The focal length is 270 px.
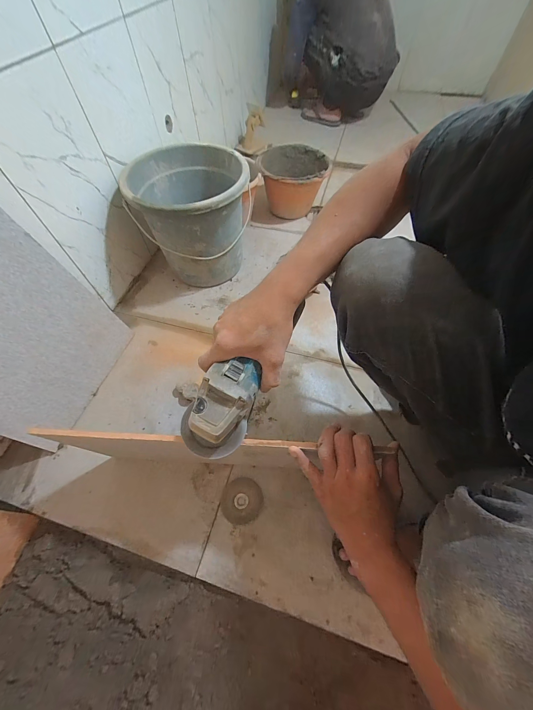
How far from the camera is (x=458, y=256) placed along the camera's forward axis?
0.899 ft

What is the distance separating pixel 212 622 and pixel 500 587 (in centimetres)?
52.5

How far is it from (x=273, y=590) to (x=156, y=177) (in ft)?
3.33

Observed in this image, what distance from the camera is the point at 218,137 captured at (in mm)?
1226

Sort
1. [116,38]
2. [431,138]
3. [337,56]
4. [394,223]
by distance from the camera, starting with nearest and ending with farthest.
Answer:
[431,138]
[394,223]
[116,38]
[337,56]

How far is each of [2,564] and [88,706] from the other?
0.27 m

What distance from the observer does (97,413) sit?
0.64 metres

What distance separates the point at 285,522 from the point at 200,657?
242 mm

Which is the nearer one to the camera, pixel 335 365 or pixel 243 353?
pixel 243 353

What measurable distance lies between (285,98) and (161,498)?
7.621 feet

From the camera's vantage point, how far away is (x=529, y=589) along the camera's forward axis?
125 millimetres

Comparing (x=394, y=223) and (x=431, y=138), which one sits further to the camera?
(x=394, y=223)

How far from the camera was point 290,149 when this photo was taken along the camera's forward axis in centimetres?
97.0

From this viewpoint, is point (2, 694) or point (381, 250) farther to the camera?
point (2, 694)

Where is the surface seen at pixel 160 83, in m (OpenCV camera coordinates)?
(-0.322, -0.825, 0.820)

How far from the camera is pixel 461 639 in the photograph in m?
0.14

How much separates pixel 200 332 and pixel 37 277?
1.195ft

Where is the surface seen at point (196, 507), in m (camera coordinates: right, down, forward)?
(-0.140, 0.303, 0.537)

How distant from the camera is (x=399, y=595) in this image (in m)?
0.29

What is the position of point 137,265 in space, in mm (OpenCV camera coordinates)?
(-416, -289, 873)

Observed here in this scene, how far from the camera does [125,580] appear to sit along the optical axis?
496 mm

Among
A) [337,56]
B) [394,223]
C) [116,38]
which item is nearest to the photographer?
[394,223]

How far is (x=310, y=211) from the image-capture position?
3.453ft
